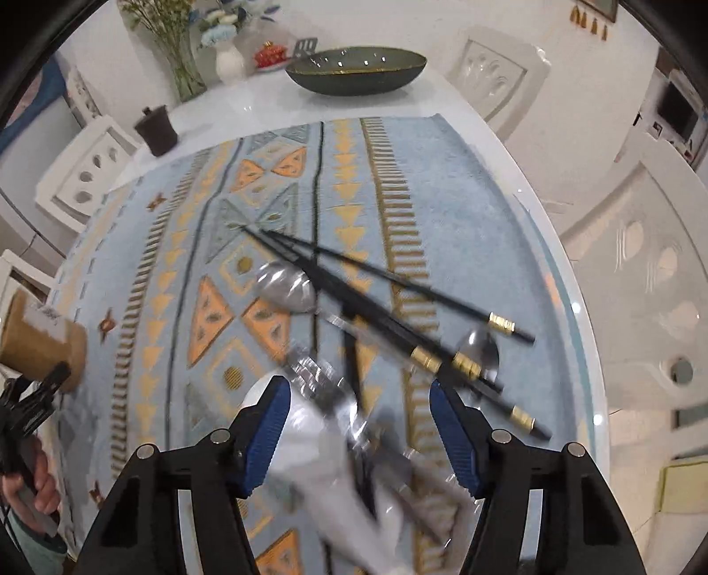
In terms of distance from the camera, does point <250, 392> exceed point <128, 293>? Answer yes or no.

no

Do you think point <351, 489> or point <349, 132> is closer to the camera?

point <351, 489>

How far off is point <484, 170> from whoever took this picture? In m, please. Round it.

around 0.25 m

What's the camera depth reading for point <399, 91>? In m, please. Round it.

around 0.40 m

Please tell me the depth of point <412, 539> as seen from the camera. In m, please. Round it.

around 0.13 m

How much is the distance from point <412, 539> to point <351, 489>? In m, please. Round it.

around 0.06 m

